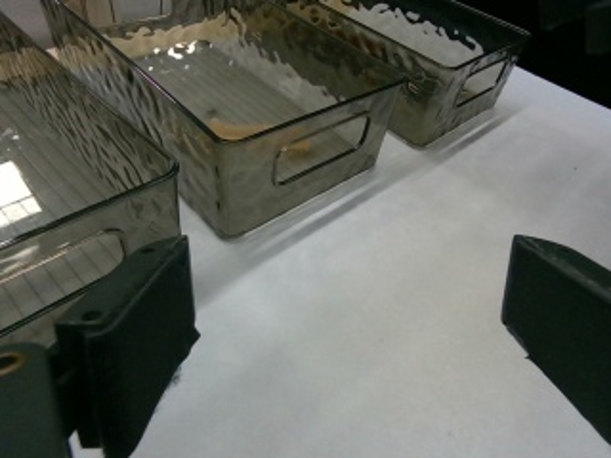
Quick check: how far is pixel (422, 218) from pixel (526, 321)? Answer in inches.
Approximately 8.8 inches.
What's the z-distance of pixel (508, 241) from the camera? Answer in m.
Estimated at 0.298 metres.
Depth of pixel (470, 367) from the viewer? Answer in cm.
Its depth is about 22.4 centimetres.
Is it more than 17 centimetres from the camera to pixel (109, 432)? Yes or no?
no
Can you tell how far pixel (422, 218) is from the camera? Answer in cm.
Around 30.3 centimetres.
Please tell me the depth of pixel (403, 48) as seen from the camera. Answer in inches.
Roughly 12.8 inches from the viewpoint.
